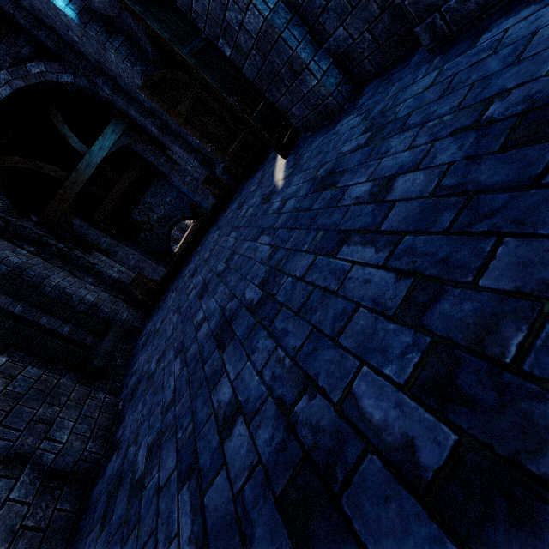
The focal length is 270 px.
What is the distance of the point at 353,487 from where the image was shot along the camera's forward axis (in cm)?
77

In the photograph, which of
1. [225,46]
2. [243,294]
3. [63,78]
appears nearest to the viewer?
[243,294]

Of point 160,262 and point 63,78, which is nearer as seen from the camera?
point 63,78

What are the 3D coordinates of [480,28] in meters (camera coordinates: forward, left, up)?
(1.68, -1.26, 1.51)

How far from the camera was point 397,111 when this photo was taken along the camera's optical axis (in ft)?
6.45

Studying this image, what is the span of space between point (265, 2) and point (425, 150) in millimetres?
2440

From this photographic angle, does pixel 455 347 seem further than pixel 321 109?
No

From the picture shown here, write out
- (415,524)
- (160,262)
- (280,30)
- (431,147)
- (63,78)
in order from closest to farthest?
(415,524)
(431,147)
(280,30)
(63,78)
(160,262)

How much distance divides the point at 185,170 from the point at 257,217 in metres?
12.8

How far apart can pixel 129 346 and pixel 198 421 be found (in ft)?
15.9

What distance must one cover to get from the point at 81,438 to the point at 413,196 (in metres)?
3.63

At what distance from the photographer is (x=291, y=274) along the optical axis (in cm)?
183

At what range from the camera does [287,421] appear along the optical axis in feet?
3.65

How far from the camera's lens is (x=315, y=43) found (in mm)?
2832

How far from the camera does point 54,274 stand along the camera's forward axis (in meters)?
5.98

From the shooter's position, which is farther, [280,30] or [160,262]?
[160,262]

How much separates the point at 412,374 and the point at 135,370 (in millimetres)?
4409

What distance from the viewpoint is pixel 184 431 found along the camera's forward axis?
178 cm

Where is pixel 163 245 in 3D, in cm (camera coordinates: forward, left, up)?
(1761, 713, 184)

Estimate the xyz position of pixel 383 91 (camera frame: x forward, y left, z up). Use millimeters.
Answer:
(2447, -967, 1633)

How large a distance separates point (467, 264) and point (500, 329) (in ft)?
0.81

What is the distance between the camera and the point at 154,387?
9.41 feet

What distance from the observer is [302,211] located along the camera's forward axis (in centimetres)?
235
